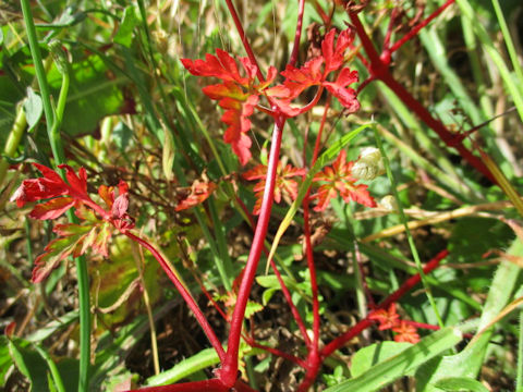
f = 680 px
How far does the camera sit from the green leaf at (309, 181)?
18.9 centimeters
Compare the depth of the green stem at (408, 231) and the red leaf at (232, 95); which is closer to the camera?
the red leaf
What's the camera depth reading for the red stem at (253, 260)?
18.0 centimeters
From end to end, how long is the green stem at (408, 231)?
6.3 centimeters
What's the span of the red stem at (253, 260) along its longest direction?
7.3 centimeters
